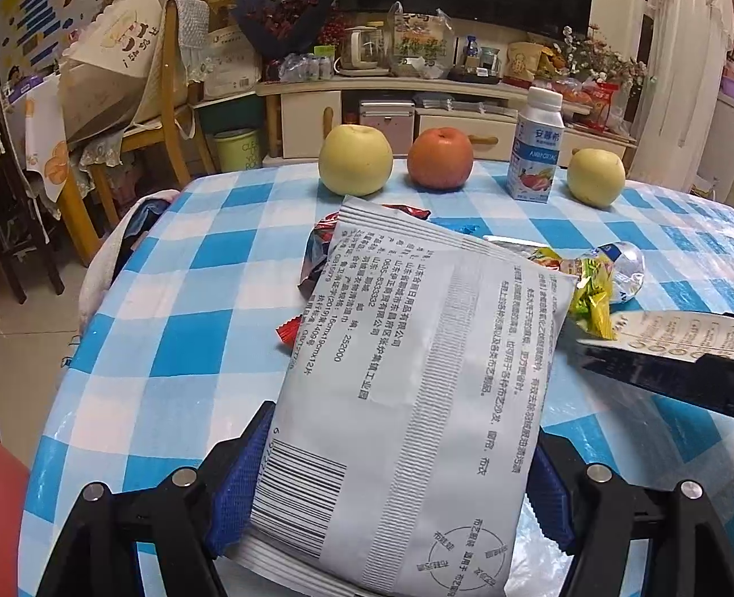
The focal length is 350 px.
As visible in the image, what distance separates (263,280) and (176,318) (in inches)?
2.94

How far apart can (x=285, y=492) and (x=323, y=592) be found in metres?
0.03

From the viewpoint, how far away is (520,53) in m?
1.23

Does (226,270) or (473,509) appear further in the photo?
(226,270)

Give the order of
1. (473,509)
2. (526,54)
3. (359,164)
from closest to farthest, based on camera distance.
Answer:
(473,509) → (359,164) → (526,54)

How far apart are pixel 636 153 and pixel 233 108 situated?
6.399 feet

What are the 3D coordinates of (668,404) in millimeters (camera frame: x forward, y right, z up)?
(165, 207, -71)

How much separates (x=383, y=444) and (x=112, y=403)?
19.8 centimetres

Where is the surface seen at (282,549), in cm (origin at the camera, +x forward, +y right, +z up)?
(7.8, -2.6, -6.9)

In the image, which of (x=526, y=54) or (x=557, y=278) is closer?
(x=557, y=278)

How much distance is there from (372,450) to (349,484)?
1.1cm

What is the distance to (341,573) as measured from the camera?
0.233 ft

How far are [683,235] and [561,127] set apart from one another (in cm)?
26.0

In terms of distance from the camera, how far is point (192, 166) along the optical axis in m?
1.55

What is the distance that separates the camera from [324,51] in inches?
46.73

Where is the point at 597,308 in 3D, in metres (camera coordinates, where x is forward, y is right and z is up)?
(0.178, 0.138, -0.005)

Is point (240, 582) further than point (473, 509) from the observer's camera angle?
Yes

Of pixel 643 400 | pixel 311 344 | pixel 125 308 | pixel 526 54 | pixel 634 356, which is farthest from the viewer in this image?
pixel 526 54

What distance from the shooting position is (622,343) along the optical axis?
0.16m

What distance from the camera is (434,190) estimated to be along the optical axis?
1.244ft

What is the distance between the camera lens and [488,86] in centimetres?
121.4

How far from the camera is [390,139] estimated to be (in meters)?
1.30

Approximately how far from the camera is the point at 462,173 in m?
0.36
